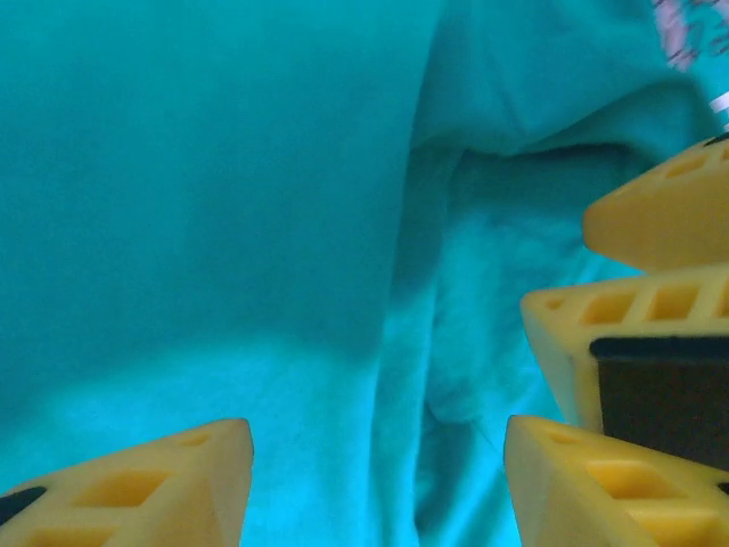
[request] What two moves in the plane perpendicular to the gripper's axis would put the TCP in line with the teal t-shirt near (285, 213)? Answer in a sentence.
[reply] To line the gripper up with the teal t-shirt near (285, 213) in its own frame, it should move 2.6 cm to the left and 3.2 cm up.
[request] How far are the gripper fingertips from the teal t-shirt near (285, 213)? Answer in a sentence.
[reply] From the fingertips, the distance to the teal t-shirt near (285, 213) comes to 6.8 cm.
